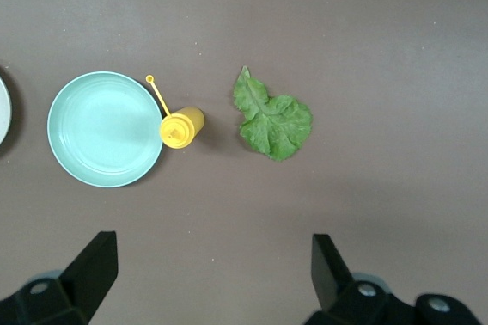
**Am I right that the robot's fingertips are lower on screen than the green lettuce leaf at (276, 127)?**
Yep.

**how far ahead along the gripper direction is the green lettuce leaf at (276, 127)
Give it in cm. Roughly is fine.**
About 41 centimetres along the axis.

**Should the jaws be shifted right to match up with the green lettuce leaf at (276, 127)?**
Yep.

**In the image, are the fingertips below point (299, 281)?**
Nope.

